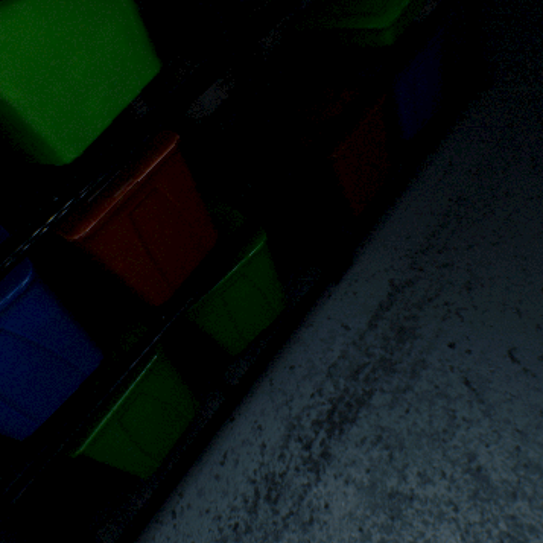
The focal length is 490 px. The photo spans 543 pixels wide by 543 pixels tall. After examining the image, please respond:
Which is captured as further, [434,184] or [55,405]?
[434,184]

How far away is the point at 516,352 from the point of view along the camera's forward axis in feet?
5.05

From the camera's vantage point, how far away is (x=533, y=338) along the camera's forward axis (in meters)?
1.54

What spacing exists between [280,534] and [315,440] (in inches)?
10.4

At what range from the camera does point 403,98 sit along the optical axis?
1917mm

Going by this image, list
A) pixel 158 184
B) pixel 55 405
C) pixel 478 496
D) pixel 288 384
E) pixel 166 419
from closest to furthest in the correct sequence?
1. pixel 158 184
2. pixel 55 405
3. pixel 478 496
4. pixel 166 419
5. pixel 288 384

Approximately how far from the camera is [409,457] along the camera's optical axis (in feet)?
4.85

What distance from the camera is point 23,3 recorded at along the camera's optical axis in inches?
33.8

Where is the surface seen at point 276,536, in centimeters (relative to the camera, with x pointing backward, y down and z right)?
(-148, 71, 0)

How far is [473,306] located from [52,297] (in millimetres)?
1279

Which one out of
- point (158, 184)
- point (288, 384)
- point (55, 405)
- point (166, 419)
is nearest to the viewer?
point (158, 184)

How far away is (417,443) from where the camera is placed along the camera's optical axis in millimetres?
1492

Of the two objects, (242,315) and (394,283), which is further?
(394,283)

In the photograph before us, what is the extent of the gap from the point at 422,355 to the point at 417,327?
10cm

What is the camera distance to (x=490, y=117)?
2.13 m

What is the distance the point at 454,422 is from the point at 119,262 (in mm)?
1025

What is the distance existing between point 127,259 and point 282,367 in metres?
0.79

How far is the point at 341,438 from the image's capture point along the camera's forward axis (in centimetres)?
157

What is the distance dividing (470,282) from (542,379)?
1.20 feet

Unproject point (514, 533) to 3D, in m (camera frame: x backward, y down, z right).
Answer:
(-1.31, 0.59, 0.56)

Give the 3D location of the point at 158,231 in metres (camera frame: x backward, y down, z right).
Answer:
(-1.24, -0.11, -0.29)

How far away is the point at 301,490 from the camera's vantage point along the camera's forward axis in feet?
5.01
